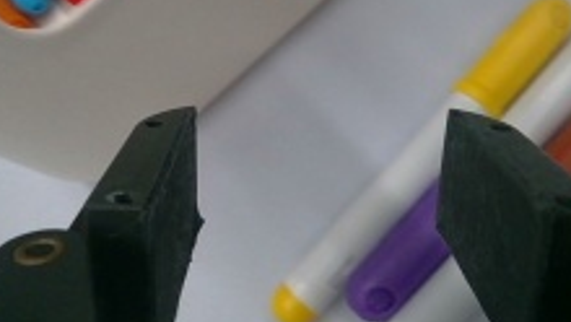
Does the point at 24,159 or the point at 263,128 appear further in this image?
the point at 263,128

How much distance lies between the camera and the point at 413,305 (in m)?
0.17

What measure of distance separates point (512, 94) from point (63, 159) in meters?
0.14

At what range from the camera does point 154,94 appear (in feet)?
0.59

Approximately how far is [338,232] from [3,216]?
140 mm

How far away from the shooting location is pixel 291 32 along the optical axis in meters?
0.22

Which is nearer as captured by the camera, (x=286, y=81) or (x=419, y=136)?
(x=419, y=136)

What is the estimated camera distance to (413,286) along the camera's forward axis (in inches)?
6.60

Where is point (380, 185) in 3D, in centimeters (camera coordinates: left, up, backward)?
(-2.9, -0.7, -17.8)

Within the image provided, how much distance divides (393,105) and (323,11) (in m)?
0.05

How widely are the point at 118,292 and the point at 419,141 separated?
12.5 cm

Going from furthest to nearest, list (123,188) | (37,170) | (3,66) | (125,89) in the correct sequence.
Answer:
(37,170) → (125,89) → (3,66) → (123,188)

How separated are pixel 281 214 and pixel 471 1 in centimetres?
10.2

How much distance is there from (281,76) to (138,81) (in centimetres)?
6.2

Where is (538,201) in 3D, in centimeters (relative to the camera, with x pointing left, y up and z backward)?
(-3.1, -0.5, -7.2)

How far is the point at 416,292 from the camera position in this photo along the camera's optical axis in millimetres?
168

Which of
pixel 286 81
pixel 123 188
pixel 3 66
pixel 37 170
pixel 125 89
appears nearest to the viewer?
pixel 123 188

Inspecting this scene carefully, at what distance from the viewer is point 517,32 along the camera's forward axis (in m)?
0.18

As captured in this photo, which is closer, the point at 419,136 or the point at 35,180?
the point at 419,136

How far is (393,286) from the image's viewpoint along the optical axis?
167 mm

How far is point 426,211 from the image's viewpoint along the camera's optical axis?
0.17 m

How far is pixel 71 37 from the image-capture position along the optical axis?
0.14 m

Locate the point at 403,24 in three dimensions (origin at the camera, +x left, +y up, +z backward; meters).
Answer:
(-0.043, 0.050, -0.206)
